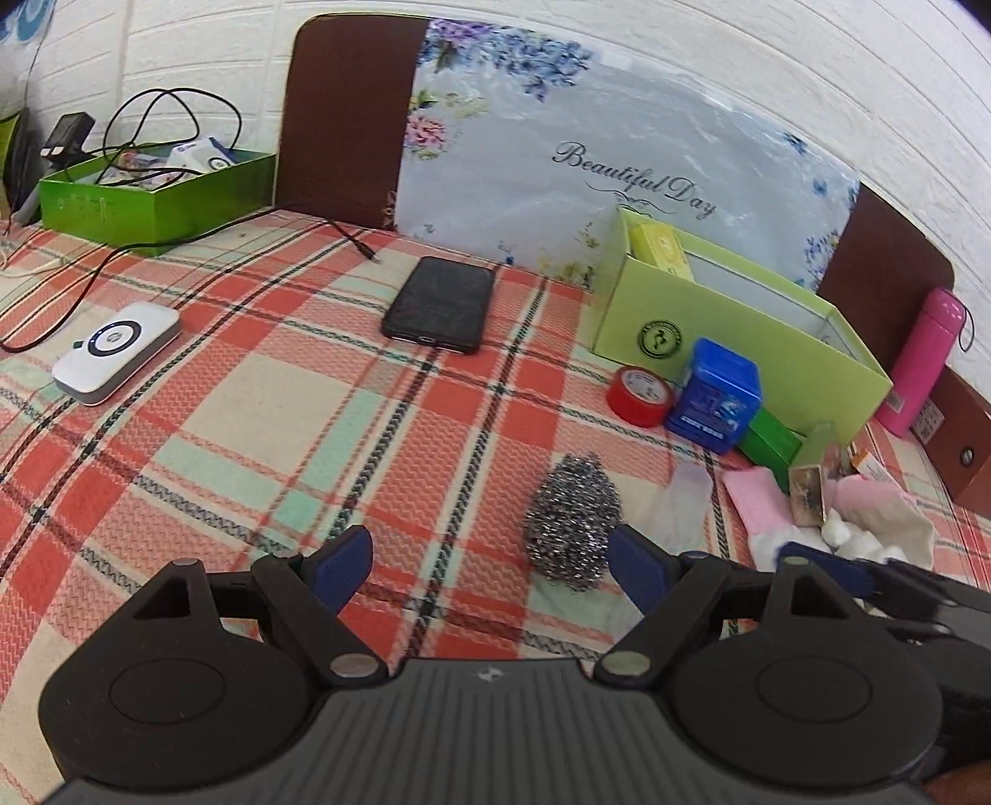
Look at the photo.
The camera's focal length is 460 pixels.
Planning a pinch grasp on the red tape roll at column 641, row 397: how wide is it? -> 1.8 inches
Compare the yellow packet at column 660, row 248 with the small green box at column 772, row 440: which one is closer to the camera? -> The small green box
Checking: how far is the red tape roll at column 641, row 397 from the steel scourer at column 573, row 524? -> 5.6 inches
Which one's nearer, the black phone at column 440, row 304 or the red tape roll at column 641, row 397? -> The red tape roll
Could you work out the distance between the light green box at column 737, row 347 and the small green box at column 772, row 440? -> 3.0 inches
